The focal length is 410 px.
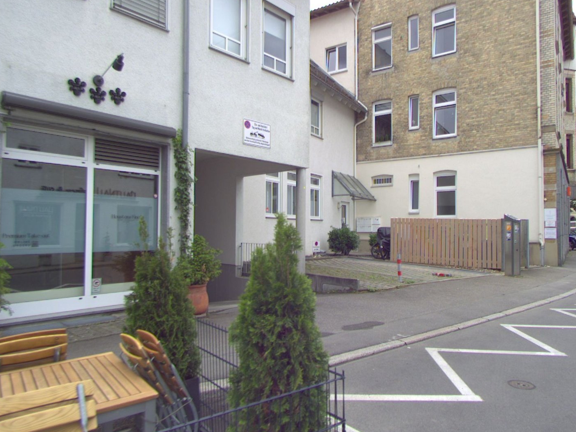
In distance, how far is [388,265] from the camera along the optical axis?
12.6 meters

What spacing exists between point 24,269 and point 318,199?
35.2 ft

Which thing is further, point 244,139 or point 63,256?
point 244,139

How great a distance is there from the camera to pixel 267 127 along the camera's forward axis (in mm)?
8990

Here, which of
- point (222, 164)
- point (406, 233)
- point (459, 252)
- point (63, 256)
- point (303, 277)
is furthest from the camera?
point (406, 233)

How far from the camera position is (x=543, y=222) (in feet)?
47.7

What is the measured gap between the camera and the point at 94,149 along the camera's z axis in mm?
6605

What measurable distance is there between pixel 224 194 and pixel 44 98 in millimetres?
6304

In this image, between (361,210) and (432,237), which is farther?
(361,210)

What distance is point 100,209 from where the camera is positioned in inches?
261

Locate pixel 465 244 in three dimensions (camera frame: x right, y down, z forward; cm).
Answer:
(574, 89, 1300)

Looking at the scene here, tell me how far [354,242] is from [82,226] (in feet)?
36.4

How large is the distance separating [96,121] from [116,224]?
5.42 feet

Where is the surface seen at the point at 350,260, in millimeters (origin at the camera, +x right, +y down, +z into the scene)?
(2170, 1502, 14090)

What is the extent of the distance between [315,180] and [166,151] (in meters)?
10.0

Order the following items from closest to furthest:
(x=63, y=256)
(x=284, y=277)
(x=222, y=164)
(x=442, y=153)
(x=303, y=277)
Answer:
(x=63, y=256)
(x=303, y=277)
(x=284, y=277)
(x=222, y=164)
(x=442, y=153)

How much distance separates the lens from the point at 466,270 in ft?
39.4

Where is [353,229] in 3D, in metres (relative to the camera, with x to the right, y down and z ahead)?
(3.10, 0.60, 18.88)

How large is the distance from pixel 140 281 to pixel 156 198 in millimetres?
1454

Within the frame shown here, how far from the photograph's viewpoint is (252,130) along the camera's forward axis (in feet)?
28.4

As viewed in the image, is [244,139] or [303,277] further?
[303,277]

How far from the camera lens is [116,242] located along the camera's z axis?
690 centimetres

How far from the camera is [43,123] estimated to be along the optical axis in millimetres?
5918
